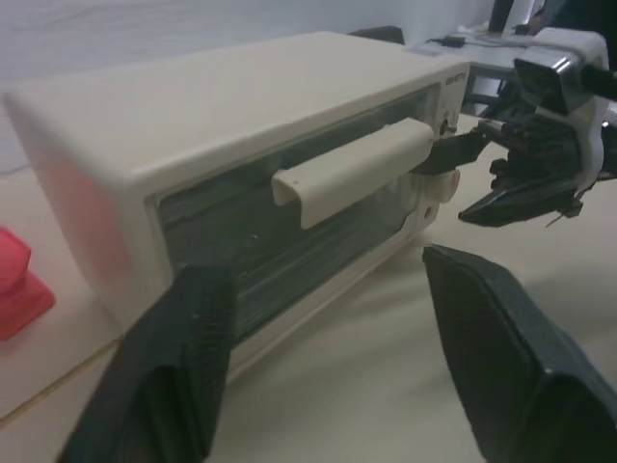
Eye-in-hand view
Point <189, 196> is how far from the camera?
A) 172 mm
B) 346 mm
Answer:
A)
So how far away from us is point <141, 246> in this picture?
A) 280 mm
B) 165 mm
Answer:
B)
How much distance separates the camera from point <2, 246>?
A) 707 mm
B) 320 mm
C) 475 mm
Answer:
B)
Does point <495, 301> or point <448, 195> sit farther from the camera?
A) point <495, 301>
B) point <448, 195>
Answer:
B)
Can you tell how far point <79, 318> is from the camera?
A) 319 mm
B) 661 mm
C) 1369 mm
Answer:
A)
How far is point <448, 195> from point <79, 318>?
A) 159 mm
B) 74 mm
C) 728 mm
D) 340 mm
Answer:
D)
